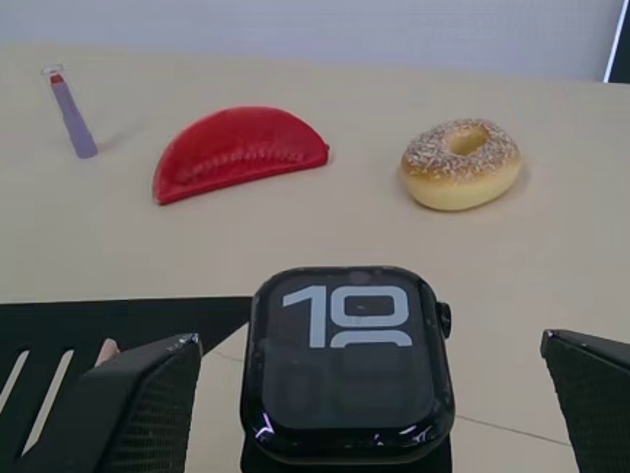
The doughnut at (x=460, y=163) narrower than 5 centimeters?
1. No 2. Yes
1. No
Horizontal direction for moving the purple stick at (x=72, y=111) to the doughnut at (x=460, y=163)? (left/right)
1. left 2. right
2. right
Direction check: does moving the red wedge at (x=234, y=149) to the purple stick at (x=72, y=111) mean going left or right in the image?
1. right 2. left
2. left
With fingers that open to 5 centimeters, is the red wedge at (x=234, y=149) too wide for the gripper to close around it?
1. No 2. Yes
2. Yes
